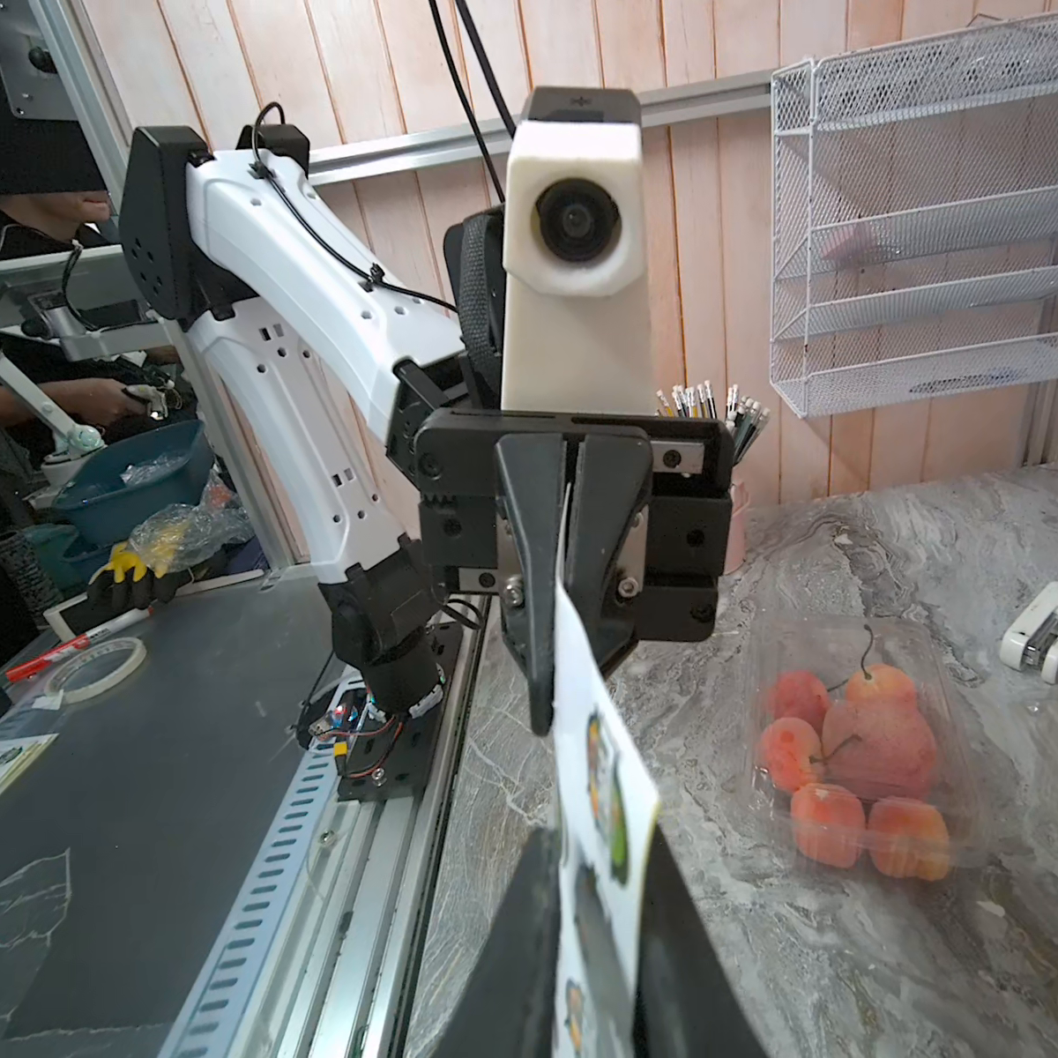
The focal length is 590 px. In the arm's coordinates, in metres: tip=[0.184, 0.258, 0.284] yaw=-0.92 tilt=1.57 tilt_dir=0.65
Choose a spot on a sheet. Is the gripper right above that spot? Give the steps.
Sheet: pixel (603, 778)
Spot straight below the gripper: (602, 858)
Offset right in the image ≈ 0.004 m
Offset up in the image ≈ -0.012 m, after correcting for the viewing angle (in raw pixels, the point is above the landing spot)
Image right, in the arm's axes = (cos(yaw), sin(yaw)) = (cos(-0.92), sin(-0.92)) = (0.606, -0.796)
Image up, in the arm's axes = (-sin(yaw), cos(yaw)) = (0.796, 0.606)
Move = offset right * image right + offset up * image up = 0.004 * (0.606, -0.796) + (-0.012) * (0.796, 0.606) = (-0.007, -0.010) m
Target = tip + move = (0.184, 0.258) + (-0.007, -0.010) = (0.177, 0.248) m
Length of the move = sqrt((-0.007)^2 + (-0.010)^2) = 0.012 m
Lined up (within 0.02 m)? 0.012 < 0.02, so yes
